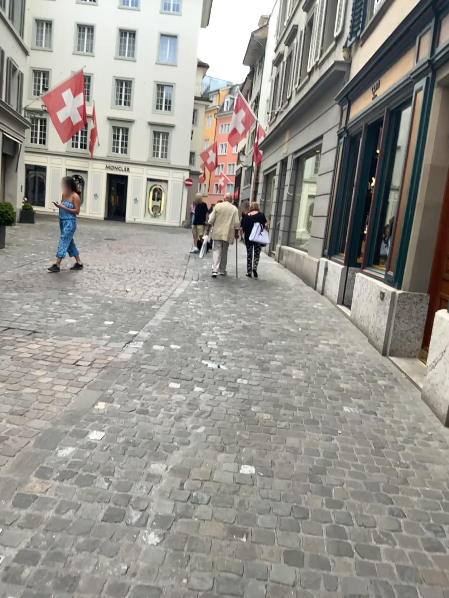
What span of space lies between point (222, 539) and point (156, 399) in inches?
59.7

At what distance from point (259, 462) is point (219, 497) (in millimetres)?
440

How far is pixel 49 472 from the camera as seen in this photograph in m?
2.46

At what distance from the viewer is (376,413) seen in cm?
364

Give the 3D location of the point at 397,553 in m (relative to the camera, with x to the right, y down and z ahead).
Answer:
(0.74, 1.11, 2.13)

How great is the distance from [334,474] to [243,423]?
75cm

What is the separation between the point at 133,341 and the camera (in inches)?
189

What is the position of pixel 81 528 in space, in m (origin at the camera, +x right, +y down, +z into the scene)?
(-0.59, 0.99, 2.10)

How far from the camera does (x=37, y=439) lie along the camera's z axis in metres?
2.77

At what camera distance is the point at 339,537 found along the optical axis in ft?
7.19

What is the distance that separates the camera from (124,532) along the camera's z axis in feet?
6.88

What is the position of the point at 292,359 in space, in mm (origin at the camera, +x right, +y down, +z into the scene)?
(656, 643, 4781)

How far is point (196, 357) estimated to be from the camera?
15.0 feet

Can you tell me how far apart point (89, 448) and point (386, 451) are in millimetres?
1770

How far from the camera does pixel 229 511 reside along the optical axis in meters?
2.31

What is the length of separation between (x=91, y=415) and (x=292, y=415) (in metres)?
1.35

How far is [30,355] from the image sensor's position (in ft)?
13.4
